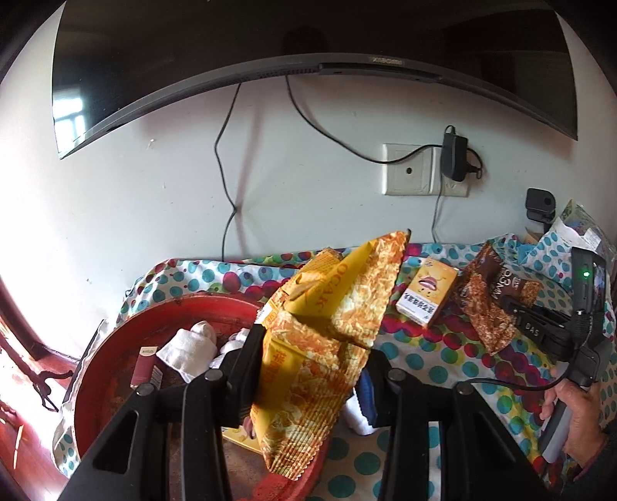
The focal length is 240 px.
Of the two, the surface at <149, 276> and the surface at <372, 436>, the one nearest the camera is the surface at <372, 436>.
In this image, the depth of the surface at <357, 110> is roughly 28.5 centimeters.
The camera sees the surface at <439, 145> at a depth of 30.5 centimeters.
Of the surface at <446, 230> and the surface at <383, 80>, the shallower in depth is the surface at <383, 80>.
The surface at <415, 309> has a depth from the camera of 27.7 centimeters.
